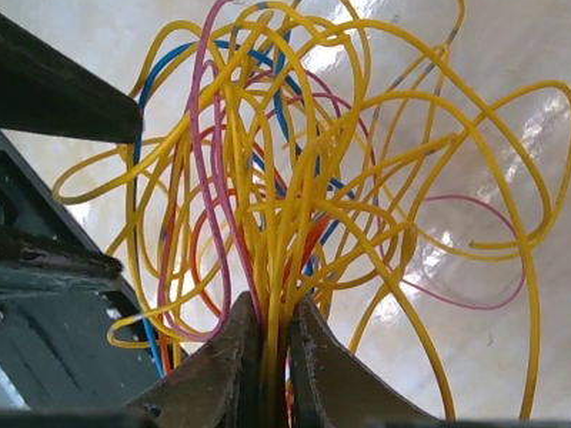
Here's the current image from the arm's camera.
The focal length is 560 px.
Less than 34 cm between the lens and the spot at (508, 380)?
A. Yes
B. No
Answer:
A
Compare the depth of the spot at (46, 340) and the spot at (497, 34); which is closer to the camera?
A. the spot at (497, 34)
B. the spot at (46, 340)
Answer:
A
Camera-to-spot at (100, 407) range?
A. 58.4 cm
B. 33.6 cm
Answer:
B
